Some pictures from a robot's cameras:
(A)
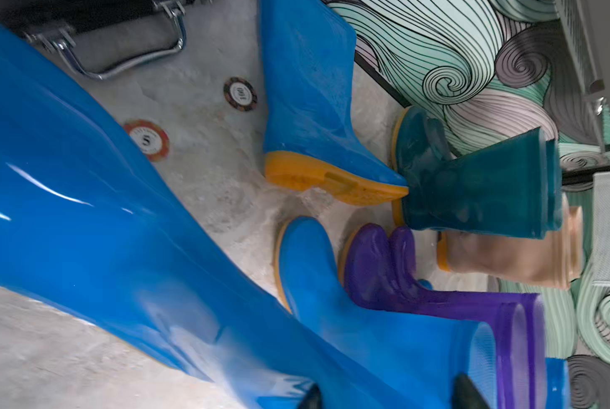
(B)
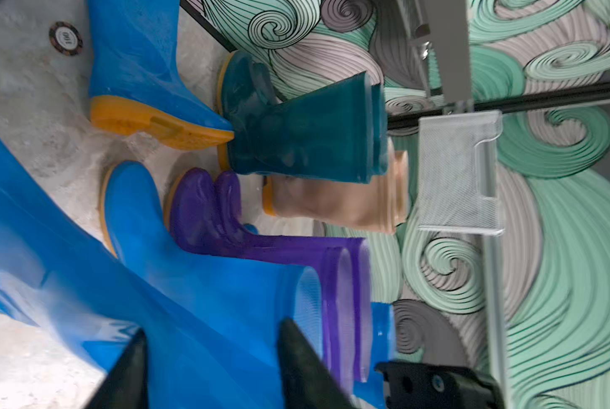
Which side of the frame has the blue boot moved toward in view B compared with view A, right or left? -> left
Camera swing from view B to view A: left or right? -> left
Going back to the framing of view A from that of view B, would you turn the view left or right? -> left
